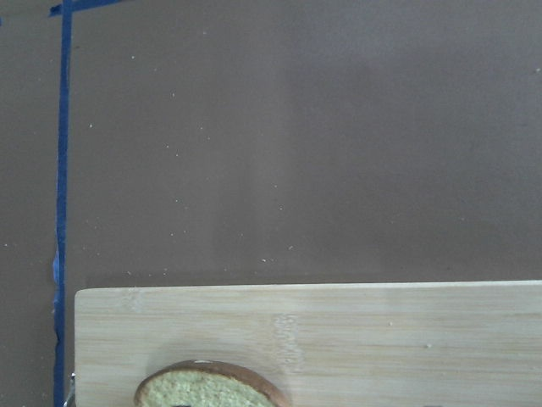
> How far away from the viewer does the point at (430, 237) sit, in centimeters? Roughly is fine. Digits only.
26
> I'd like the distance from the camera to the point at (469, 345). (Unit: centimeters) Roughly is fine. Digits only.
24
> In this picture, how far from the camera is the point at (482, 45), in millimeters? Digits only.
258
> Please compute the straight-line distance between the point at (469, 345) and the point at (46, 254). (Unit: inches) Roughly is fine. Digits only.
13
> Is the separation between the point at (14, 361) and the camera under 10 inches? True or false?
false
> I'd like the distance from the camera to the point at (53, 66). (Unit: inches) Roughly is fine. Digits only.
14
